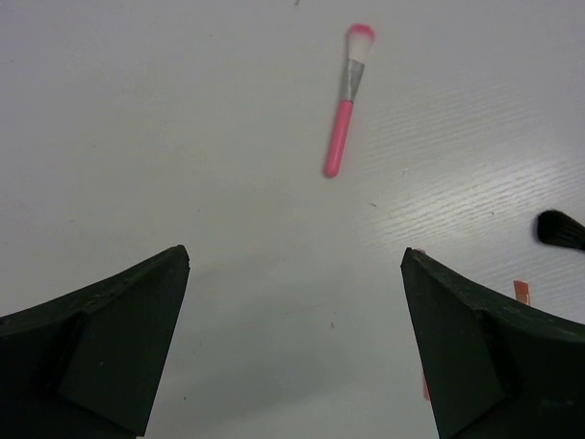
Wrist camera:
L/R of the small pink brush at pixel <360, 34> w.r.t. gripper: Right
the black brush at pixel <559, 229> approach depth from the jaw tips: 0.076 m
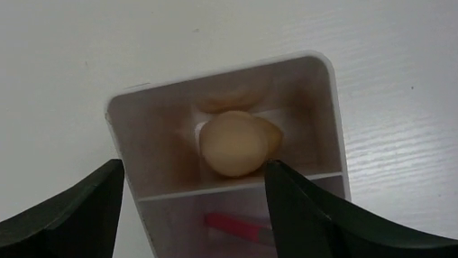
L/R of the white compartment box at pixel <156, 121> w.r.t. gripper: Left
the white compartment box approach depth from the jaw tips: 0.045 m
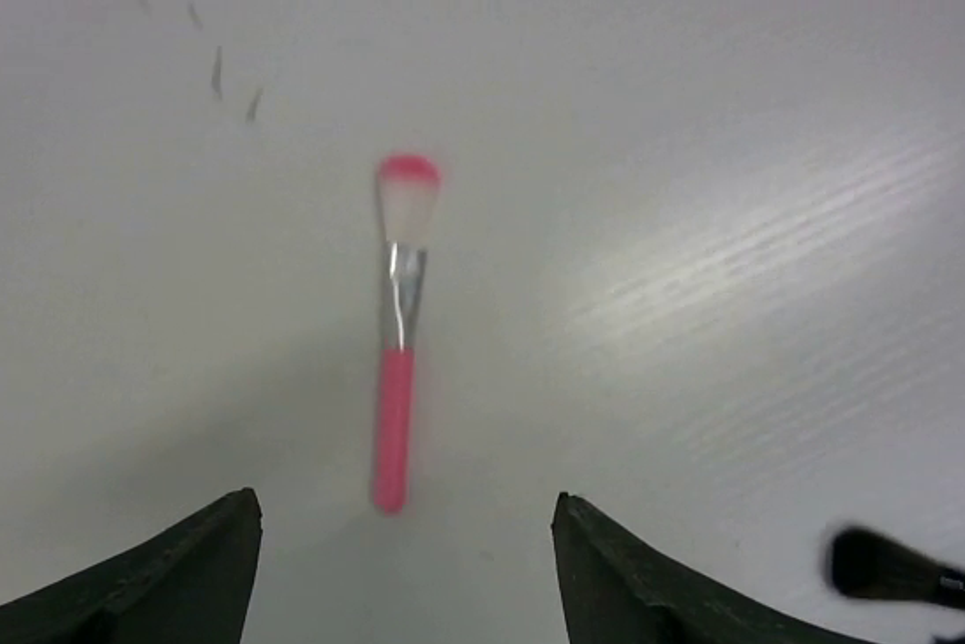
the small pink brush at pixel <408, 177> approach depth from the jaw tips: 0.135 m
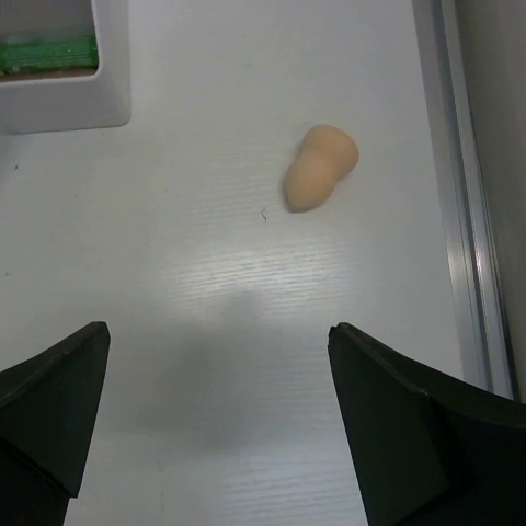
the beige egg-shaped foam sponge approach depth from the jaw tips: 0.152 m
